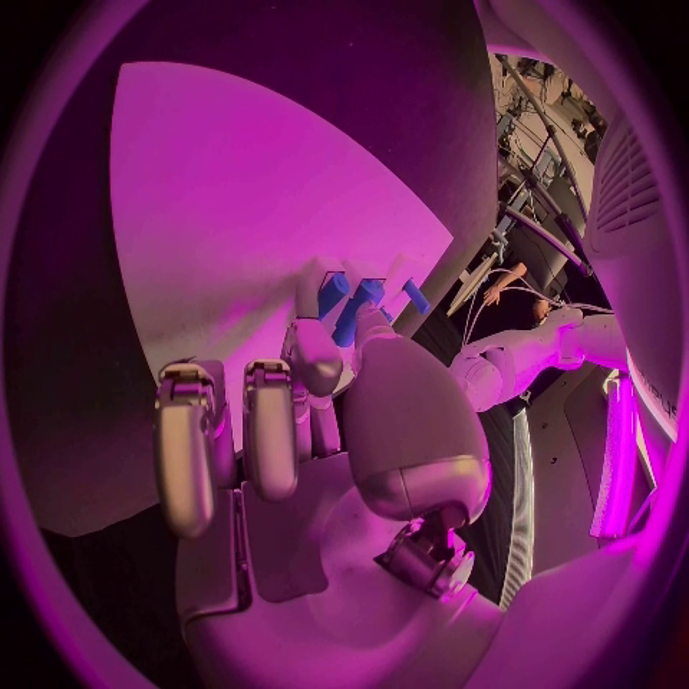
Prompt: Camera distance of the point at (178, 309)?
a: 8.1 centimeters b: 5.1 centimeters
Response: a

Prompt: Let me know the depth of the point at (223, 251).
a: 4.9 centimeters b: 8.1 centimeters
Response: b

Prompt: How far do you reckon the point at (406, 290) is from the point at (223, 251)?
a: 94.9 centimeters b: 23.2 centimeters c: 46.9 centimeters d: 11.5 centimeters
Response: b

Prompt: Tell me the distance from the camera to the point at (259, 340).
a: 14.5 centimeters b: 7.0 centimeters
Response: a

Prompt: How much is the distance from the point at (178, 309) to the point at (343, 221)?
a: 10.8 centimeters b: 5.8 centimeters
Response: a

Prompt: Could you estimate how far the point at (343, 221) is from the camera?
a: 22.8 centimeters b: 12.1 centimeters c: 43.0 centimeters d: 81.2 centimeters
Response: b

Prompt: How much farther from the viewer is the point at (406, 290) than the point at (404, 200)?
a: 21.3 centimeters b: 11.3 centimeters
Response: b

